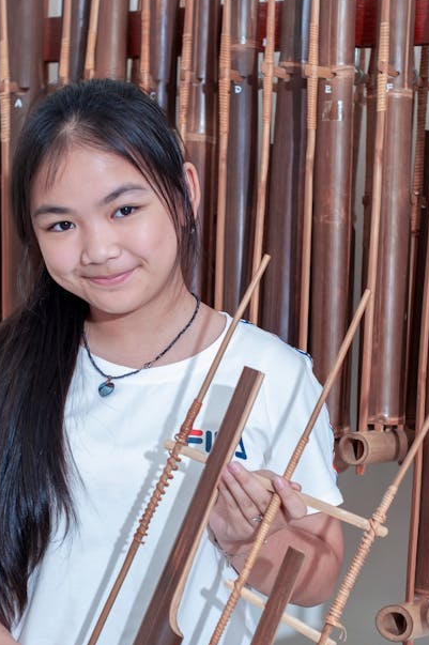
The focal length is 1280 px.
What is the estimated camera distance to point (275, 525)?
4.25ft

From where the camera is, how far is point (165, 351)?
139cm

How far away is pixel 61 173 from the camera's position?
52.1 inches

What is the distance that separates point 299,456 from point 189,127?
0.94 m

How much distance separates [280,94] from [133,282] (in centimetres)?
76

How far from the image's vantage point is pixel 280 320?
6.48 ft

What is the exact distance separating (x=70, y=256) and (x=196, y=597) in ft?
1.24

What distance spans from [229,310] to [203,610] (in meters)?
0.75

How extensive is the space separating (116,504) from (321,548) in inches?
8.7

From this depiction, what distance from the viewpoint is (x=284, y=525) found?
130cm

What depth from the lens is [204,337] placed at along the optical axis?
1.39 meters

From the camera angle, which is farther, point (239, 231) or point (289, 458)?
point (239, 231)

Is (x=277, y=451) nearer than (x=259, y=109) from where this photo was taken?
Yes

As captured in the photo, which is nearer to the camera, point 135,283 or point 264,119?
point 135,283

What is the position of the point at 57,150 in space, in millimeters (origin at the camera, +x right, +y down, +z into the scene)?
(-164, -179, 1341)

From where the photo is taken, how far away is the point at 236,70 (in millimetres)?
2007

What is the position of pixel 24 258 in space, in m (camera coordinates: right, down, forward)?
(-0.22, -0.07, 1.48)

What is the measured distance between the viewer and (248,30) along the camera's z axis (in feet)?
6.59

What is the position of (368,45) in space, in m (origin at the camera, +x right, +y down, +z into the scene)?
(0.23, -0.41, 1.96)

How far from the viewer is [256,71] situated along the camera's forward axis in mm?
2014

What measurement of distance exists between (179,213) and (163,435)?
24 cm
